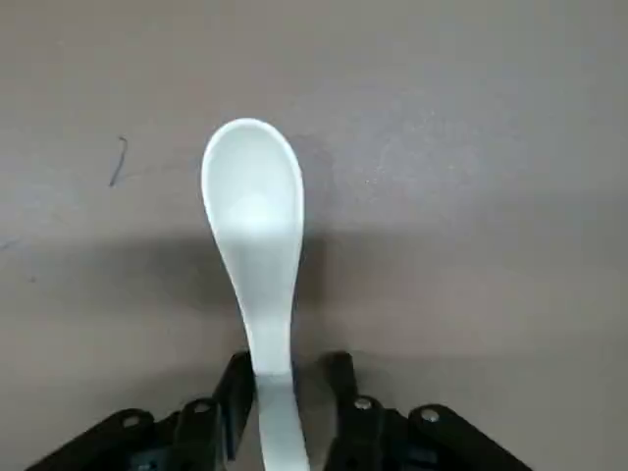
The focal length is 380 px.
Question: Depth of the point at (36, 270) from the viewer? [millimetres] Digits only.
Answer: 153

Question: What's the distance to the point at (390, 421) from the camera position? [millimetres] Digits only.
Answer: 109

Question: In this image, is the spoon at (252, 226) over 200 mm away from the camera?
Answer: No

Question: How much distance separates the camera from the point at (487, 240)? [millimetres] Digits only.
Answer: 148

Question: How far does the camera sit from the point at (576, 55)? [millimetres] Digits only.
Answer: 143

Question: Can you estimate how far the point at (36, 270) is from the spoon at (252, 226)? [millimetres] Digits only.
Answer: 93

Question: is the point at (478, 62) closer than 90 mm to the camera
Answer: No

